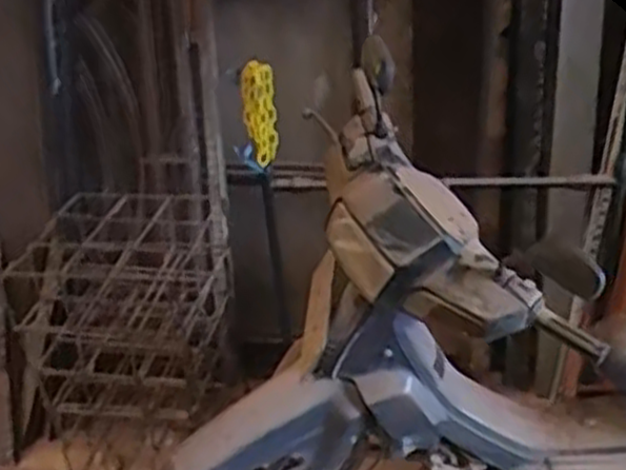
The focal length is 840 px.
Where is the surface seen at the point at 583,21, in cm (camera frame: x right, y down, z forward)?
(68.5, -54.0, 214.3)

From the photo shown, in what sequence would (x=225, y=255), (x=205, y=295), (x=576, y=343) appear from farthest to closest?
(x=225, y=255) > (x=205, y=295) > (x=576, y=343)

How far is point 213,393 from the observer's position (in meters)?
2.48

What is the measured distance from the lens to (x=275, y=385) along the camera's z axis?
1.53 m

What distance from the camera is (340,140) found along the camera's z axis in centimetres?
143.0

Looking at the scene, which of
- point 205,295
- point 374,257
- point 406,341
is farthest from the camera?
point 205,295

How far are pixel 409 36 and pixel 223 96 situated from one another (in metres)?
0.55

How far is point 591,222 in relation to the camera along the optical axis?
2287 millimetres

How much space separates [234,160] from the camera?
2385 mm

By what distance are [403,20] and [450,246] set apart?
1277 mm

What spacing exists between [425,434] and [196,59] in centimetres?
125.4

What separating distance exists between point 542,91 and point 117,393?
1355mm

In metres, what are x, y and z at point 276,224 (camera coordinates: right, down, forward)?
(-0.100, -0.027, 2.272)

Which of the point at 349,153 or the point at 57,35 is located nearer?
the point at 349,153

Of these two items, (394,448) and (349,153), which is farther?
(394,448)

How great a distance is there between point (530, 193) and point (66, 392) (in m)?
1.32

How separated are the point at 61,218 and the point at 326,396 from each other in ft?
3.29

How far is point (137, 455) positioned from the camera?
88.62 inches

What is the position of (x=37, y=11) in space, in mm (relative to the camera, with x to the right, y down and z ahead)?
(-753, -611, 2277)

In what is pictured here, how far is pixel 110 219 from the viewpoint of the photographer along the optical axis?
2.20 meters

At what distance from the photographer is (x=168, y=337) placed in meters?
2.03

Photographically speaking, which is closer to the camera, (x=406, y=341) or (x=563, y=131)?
(x=406, y=341)

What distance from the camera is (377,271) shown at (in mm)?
1312
